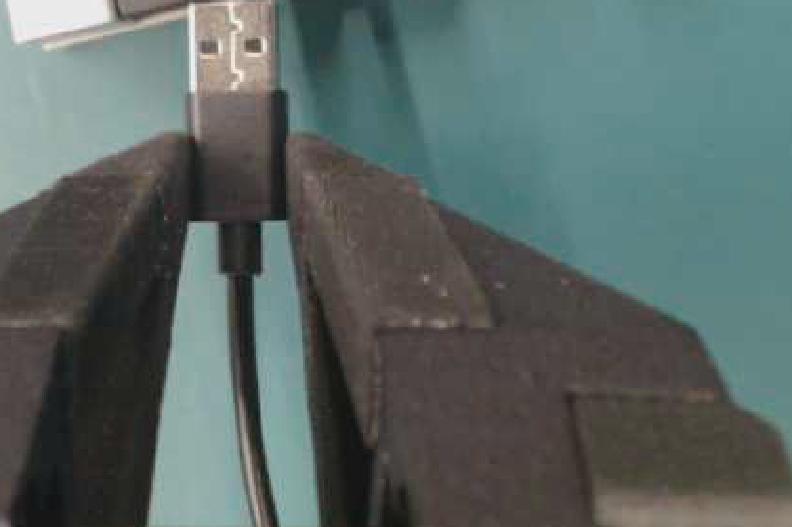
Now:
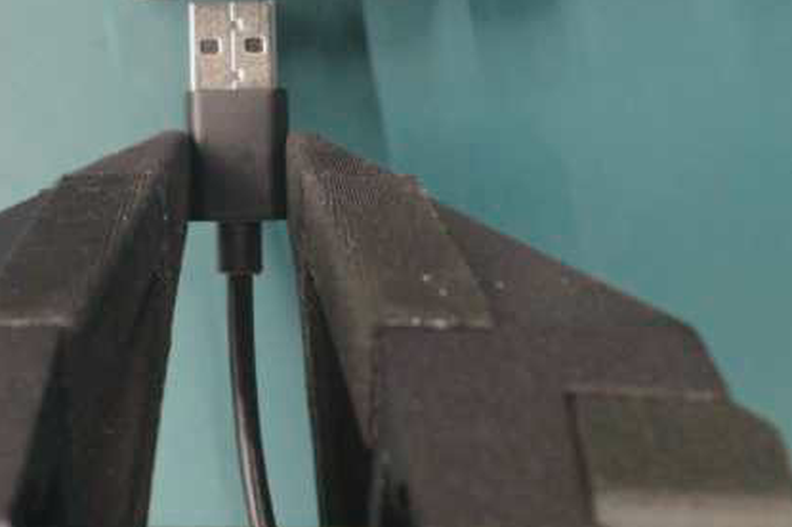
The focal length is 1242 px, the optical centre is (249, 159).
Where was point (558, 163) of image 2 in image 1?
[474, 169]
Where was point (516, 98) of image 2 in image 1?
[427, 110]
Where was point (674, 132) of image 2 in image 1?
[584, 129]
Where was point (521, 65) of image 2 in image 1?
[429, 78]
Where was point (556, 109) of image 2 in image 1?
[466, 118]
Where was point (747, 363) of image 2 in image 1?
hidden
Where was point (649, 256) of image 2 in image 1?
[573, 252]
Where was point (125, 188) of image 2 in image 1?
on the gripper
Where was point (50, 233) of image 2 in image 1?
on the gripper
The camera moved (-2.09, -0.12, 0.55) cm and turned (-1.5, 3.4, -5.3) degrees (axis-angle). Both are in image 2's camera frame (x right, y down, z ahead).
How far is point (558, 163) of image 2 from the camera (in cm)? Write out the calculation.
In image 1: (474, 169)
Lens distortion: small
With the camera's turn undone = (474, 169) rotated by (1.5, -3.4, 5.3) degrees = (398, 154)
Parallax in x = 398 - 558 = -160 px
Pixels from centre = 398 - 249 = 149 px
Depth = (focal length * move right - pixels from centre * move ahead) / parallax = (1242 * (-2.09) - 149 * 0.55) / (-160) = (-2595.78 - 81.95) / (-160) = -2677.73 / (-160) = 16.7 cm
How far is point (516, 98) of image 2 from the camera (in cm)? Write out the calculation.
In image 1: (427, 110)
Lens distortion: small
With the camera's turn undone = (427, 110) rotated by (1.5, -3.4, 5.3) degrees = (358, 91)
Parallax in x = 358 - 516 = -158 px
Pixels from centre = 358 - 249 = 109 px
Depth = (focal length * move right - pixels from centre * move ahead) / parallax = (1242 * (-2.09) - 109 * 0.55) / (-158) = (-2595.78 - 59.95) / (-158) = -2655.73 / (-158) = 16.8 cm
